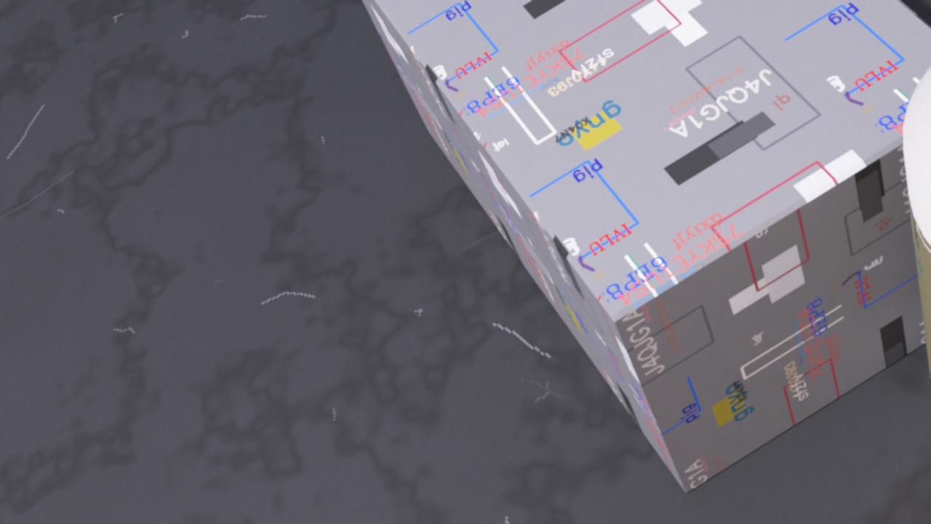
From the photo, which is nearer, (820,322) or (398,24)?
(820,322)

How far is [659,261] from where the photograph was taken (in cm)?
25.3

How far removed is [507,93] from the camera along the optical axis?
0.944 ft

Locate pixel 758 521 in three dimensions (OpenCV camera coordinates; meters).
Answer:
(0.058, 0.052, 0.292)

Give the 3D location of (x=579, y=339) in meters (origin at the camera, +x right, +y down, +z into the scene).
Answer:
(0.025, 0.017, 0.324)

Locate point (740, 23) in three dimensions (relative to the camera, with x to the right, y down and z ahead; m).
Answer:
(0.052, -0.045, 0.279)

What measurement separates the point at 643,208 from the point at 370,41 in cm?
16.8

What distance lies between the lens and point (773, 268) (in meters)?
0.260

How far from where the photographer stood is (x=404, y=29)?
0.308 meters

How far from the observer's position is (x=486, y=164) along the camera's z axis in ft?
0.967

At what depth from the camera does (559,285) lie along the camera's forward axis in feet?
0.977

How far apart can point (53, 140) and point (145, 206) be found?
0.157 feet

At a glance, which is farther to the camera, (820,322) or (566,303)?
(566,303)

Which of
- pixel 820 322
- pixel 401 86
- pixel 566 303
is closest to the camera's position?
pixel 820 322

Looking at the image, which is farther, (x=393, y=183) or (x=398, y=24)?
(x=393, y=183)

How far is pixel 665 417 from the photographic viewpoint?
0.908ft

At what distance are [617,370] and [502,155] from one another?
0.158 feet

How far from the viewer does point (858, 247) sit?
268mm

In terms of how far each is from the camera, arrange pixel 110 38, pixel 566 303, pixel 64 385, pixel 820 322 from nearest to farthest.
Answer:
pixel 820 322
pixel 566 303
pixel 64 385
pixel 110 38

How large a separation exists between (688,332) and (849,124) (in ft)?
0.151

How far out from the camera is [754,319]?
0.268 meters

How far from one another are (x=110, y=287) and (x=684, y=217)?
0.606 feet

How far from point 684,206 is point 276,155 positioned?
0.165 metres
